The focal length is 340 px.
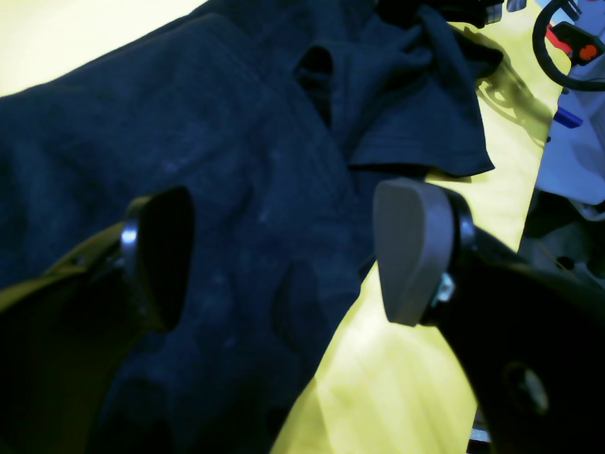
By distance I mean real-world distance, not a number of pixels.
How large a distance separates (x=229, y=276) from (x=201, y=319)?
2.7 cm

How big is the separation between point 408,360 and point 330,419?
6.4 cm

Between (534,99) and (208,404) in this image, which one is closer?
(208,404)

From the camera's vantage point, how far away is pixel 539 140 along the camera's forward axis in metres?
0.411

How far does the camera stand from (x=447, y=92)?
0.314 meters

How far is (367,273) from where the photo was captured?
222 millimetres

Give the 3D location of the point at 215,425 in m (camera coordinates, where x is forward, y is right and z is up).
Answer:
(0.159, -0.041, -0.094)

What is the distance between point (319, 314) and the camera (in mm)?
195

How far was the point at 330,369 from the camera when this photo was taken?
0.192m

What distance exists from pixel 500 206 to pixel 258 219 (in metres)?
0.245

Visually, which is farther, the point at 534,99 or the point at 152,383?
the point at 534,99

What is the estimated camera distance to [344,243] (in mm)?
218

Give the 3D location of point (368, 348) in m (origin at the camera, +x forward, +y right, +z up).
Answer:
(0.207, 0.040, -0.073)

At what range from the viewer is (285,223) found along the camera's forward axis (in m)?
0.210

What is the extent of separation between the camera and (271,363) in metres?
0.177

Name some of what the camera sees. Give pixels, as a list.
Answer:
- T-shirt (235,125)

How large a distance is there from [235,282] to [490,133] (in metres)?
0.331
